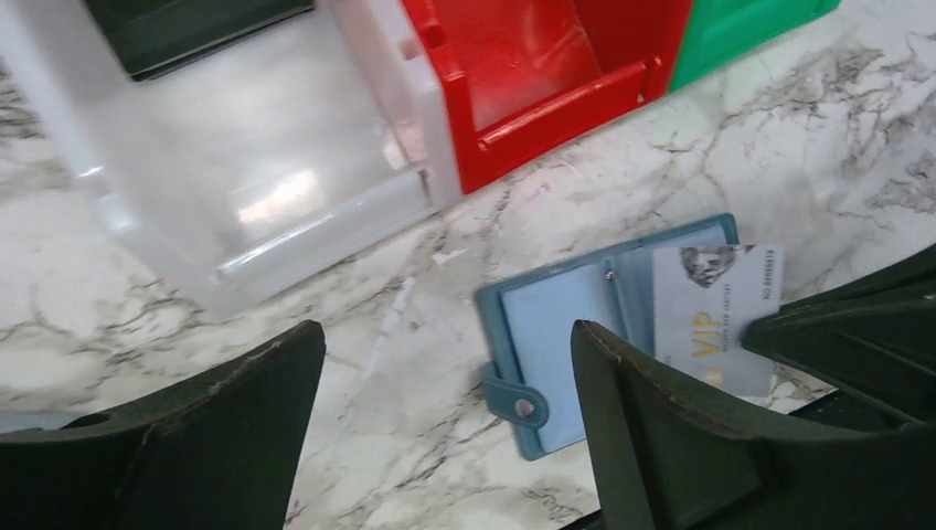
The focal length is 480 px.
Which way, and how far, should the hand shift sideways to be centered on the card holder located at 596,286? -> About 7.8 cm right.
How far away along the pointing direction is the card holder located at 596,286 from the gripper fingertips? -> Approx. 8.4 cm.
